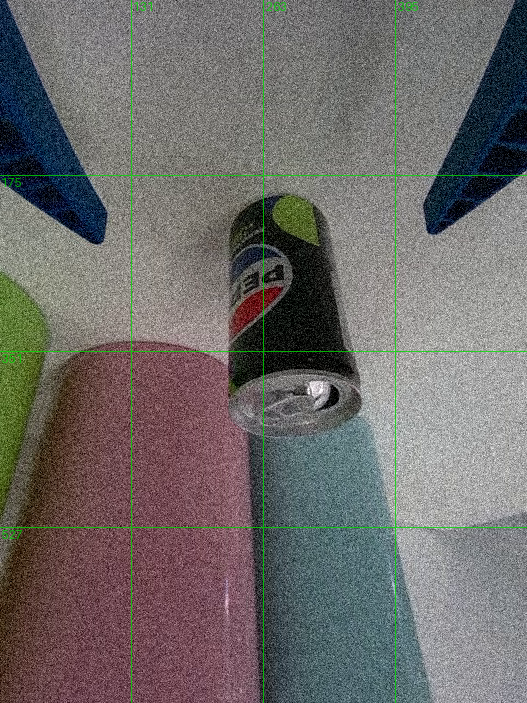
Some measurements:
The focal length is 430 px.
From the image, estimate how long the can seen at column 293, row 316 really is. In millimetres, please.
I'd say 109 millimeters.
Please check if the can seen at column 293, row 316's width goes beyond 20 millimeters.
Yes.
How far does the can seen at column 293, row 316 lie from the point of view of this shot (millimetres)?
I'd estimate 158 millimeters.
